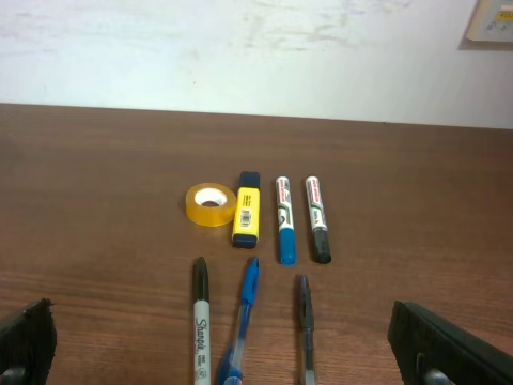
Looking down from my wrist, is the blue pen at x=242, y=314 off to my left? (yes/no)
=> no
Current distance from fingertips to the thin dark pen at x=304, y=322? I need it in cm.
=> 20.0 centimetres
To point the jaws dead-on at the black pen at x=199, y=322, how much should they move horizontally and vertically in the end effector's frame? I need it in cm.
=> left 2.1 centimetres / down 13.0 centimetres
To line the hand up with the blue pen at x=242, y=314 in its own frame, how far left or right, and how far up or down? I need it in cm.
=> right 1.2 centimetres / down 13.2 centimetres
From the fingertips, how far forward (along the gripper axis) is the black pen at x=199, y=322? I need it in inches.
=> 5.0 inches
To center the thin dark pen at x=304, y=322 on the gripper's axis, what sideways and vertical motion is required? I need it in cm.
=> right 6.1 centimetres / down 13.6 centimetres
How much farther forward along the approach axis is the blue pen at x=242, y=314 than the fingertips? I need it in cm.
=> 13.8 centimetres
